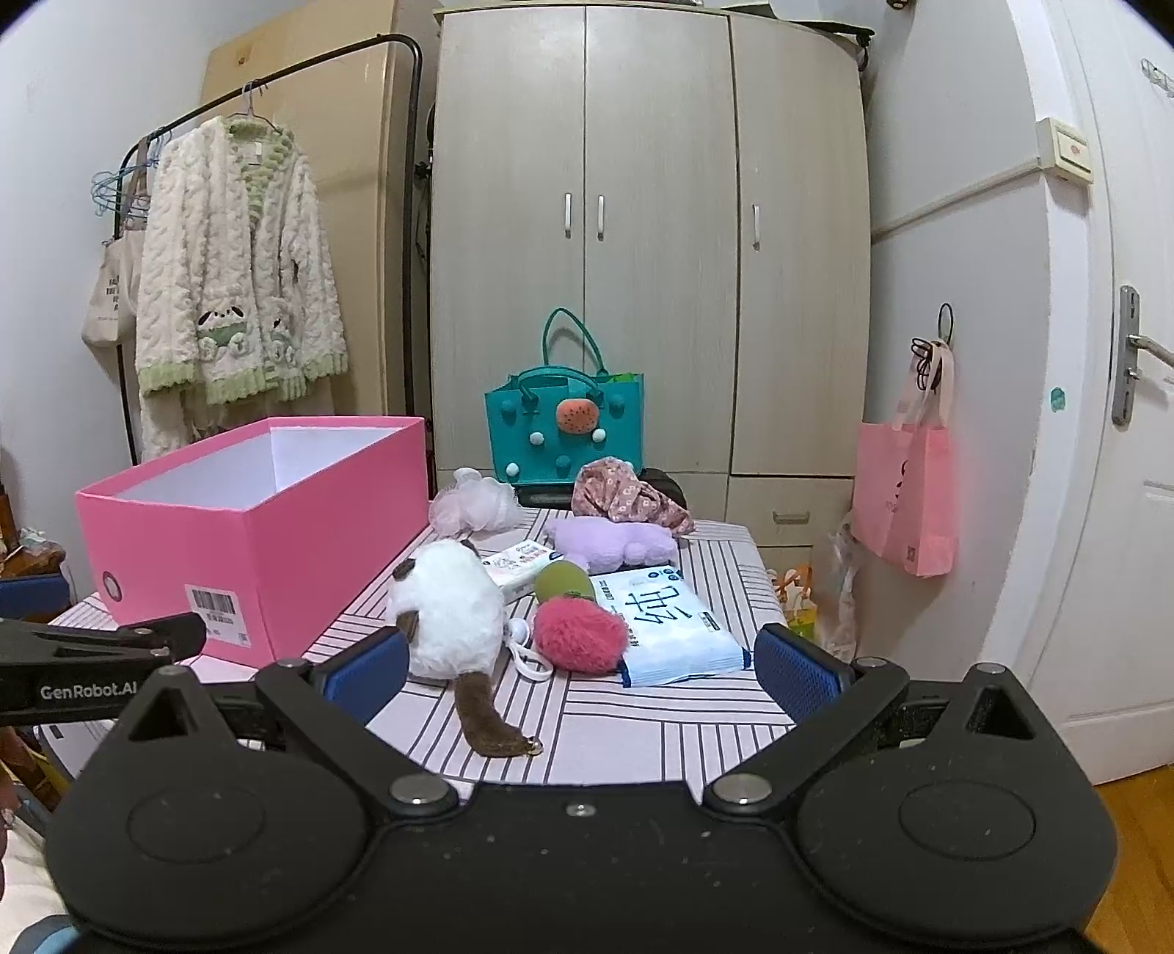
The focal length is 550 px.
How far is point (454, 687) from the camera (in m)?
0.300
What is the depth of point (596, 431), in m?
1.025
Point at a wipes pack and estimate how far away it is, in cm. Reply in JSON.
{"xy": [675, 630], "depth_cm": 33.7}
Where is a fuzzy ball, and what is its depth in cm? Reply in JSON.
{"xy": [579, 635], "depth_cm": 29.6}
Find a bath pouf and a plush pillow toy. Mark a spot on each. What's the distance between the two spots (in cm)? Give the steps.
Bath pouf: pixel (478, 505), depth: about 50.2 cm
Plush pillow toy: pixel (610, 544), depth: about 43.5 cm
Gap across the image: about 12.2 cm
Depth gap = 50.2 - 43.5 = 6.7 cm
Total distance = sqrt(gap across the image^2 + depth gap^2) = sqrt(12.2^2 + 6.7^2) = 13.9 cm
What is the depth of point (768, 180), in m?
1.028
